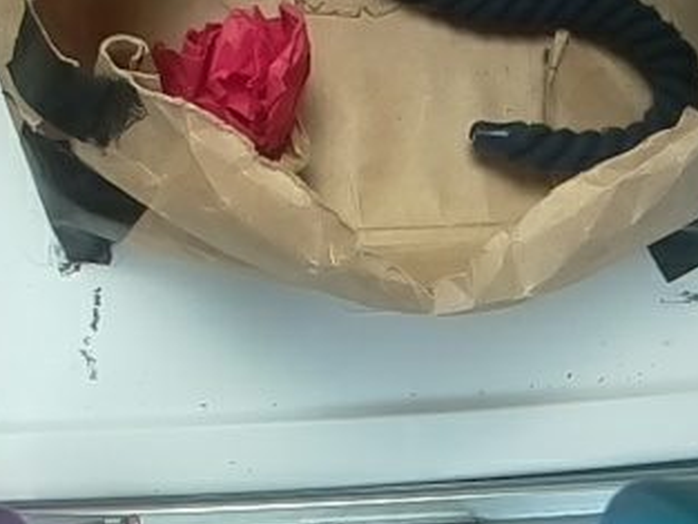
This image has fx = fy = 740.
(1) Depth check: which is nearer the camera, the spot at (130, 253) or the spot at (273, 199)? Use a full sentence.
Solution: Weighing the spot at (130, 253) against the spot at (273, 199) for camera distance, the nearer is the spot at (273, 199).
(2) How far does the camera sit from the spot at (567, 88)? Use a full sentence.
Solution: In camera coordinates, the spot at (567, 88) has a depth of 30.2 centimetres.
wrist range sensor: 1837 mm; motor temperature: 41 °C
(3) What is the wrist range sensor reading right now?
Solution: The wrist range sensor reads 1837 mm.
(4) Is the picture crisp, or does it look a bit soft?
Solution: The picture looks a bit soft, with fine details slightly blurred.
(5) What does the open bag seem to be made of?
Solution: Brown paper
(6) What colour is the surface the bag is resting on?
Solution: The surface under the bag is white.
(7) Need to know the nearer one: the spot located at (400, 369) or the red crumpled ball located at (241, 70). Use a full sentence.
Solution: Of the spot located at (400, 369) and the red crumpled ball located at (241, 70), the shallower in depth is the red crumpled ball.
